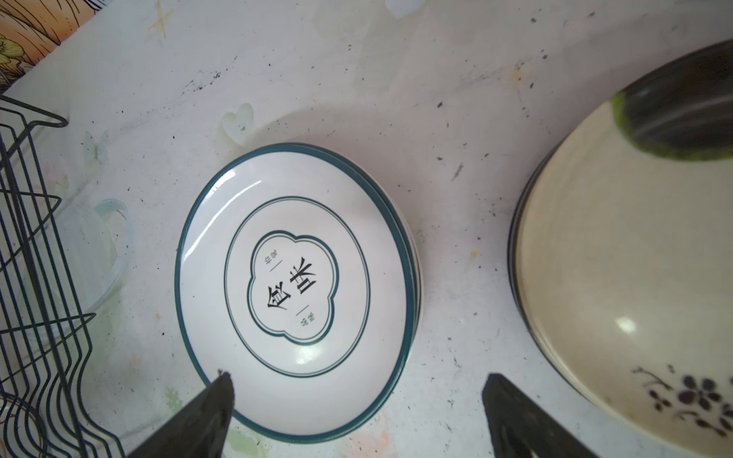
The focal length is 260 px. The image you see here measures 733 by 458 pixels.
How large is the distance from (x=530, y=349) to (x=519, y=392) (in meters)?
0.10

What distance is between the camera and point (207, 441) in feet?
0.25

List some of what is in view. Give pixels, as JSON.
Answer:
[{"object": "rack", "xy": [35, 237]}]

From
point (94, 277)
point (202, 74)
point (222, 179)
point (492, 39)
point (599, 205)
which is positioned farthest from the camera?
point (94, 277)

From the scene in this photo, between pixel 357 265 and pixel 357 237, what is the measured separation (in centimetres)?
1.7

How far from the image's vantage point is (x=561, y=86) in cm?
14.6

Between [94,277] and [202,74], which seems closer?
[202,74]

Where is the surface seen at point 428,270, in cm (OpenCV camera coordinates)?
(4.7, 1.8, 17.3)

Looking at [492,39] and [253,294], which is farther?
[253,294]

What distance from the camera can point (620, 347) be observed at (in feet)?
0.39

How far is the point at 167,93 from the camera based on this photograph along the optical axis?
24.4cm

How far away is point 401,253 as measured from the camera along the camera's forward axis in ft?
0.47

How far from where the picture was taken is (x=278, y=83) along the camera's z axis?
0.20 m

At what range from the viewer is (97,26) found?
10.75 inches

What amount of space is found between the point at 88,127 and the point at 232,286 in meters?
0.27

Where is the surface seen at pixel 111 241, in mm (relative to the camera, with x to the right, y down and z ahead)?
(-269, -2, 278)

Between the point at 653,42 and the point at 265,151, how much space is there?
223 millimetres

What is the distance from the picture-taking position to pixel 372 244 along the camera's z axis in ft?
0.53
